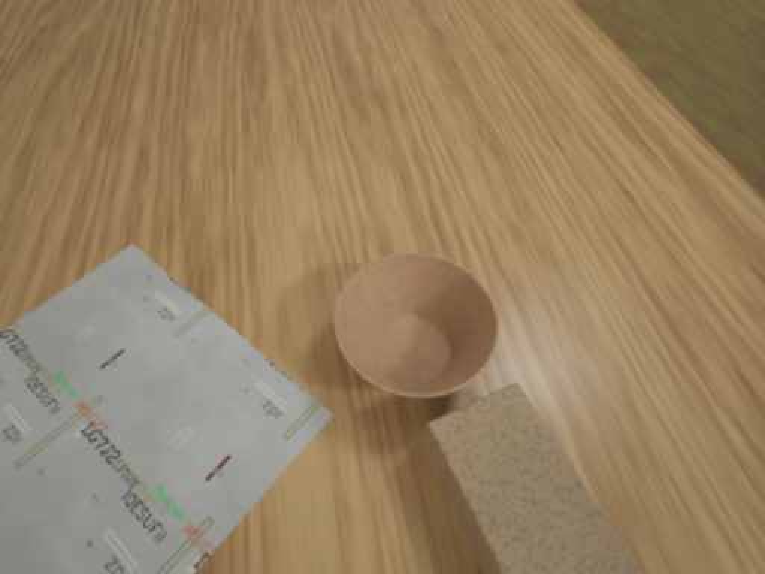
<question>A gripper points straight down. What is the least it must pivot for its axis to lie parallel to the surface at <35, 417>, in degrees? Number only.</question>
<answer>90</answer>
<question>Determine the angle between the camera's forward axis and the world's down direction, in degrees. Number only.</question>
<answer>34</answer>
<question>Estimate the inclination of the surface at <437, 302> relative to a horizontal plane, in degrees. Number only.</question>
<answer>61</answer>
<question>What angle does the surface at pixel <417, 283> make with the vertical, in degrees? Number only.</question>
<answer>28</answer>
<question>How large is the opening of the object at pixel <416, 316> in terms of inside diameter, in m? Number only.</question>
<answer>0.09</answer>
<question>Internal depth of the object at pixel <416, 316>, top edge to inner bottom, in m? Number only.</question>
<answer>0.04</answer>
